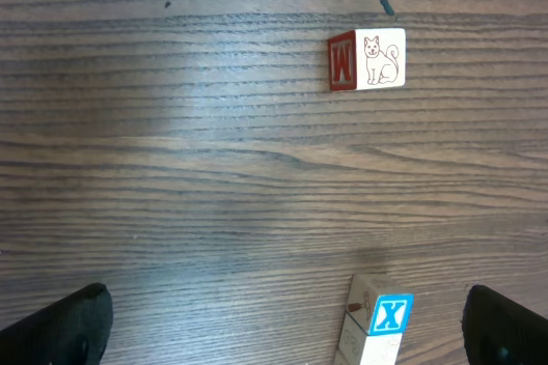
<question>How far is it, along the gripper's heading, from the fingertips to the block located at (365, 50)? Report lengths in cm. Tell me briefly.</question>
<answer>About 11.2 centimeters, forward only.</answer>
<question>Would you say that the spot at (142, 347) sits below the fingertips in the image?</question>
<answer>Yes.</answer>
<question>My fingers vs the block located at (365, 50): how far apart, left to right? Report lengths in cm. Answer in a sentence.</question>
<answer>It's 4.2 centimeters to the right.</answer>
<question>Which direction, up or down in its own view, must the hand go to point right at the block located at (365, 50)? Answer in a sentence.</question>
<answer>Move the hand up.</answer>
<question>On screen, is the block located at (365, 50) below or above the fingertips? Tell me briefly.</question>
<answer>The block located at (365, 50) appears above the fingertips in the photo.</answer>
